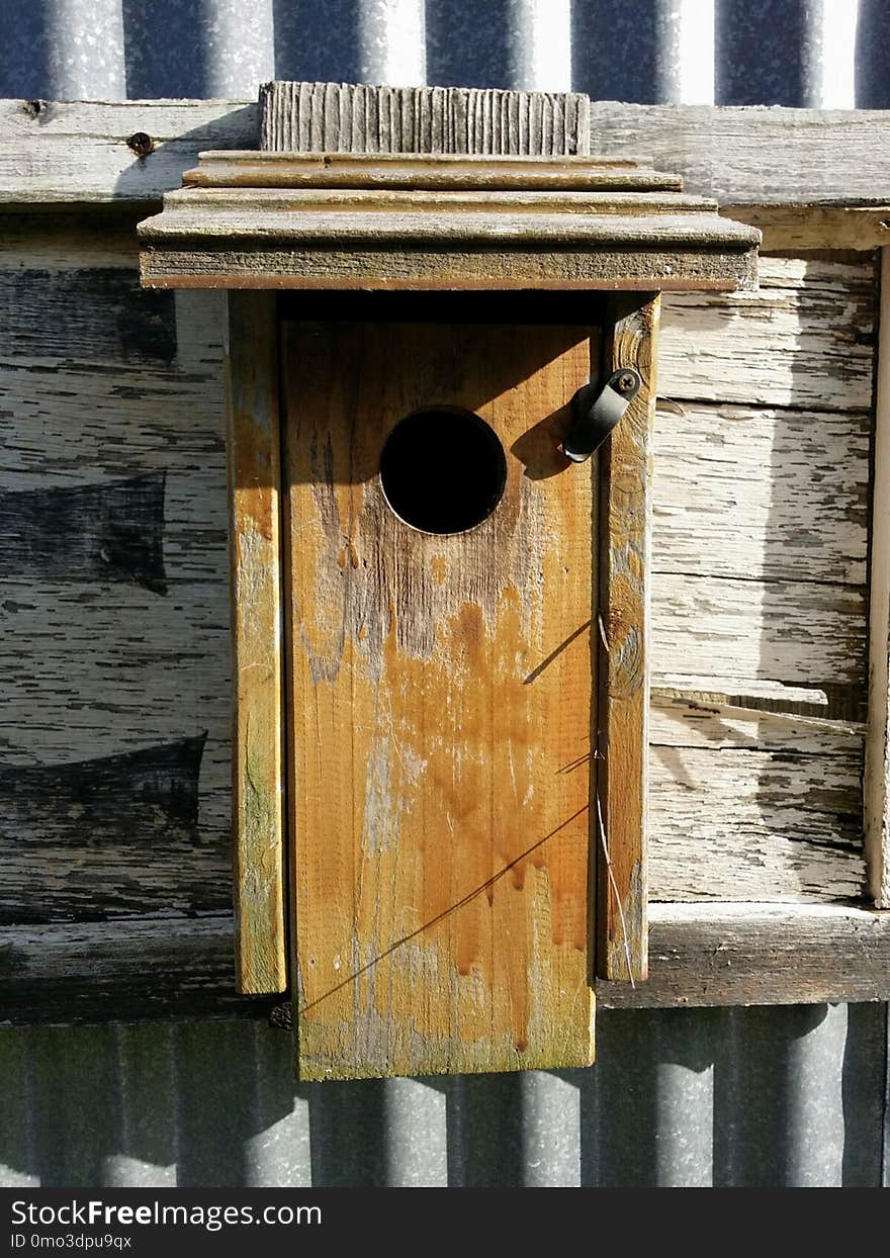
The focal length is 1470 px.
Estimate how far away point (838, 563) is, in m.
0.80
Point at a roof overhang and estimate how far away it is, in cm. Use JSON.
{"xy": [437, 227], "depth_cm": 58.5}
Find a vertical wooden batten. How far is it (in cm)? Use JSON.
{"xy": [255, 639], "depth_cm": 66.1}
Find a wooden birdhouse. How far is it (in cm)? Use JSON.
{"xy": [442, 580], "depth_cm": 65.9}
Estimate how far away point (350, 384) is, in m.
0.65
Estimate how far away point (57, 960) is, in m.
0.79
